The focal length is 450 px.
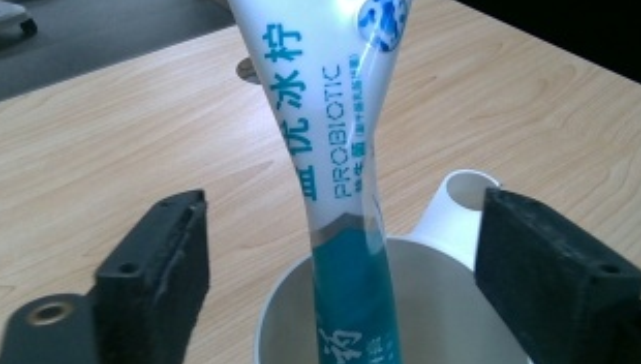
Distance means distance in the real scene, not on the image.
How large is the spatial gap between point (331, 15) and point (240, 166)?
22.4 centimetres

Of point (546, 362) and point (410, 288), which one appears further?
point (410, 288)

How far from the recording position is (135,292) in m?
0.063

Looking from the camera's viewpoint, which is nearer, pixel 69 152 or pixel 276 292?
pixel 276 292

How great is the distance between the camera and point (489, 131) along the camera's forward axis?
34.5 centimetres

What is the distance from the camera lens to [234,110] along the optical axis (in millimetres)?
352

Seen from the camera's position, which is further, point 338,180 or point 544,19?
point 544,19

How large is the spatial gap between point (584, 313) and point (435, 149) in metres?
0.263

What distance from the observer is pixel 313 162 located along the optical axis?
0.322 ft

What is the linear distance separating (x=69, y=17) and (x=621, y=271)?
2.047 metres

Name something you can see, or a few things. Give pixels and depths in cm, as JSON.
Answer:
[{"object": "tube", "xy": [344, 143], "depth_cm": 9.7}]

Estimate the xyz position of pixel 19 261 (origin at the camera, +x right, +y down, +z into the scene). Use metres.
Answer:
(-0.173, 0.046, 0.246)

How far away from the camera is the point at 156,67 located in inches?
15.48

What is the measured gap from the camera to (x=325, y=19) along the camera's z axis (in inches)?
3.66

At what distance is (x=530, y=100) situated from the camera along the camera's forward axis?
14.82 inches

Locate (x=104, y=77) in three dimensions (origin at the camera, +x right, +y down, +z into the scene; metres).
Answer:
(-0.186, -0.090, 0.378)

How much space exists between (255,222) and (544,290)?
0.210 m

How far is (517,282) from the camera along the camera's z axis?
0.089 m
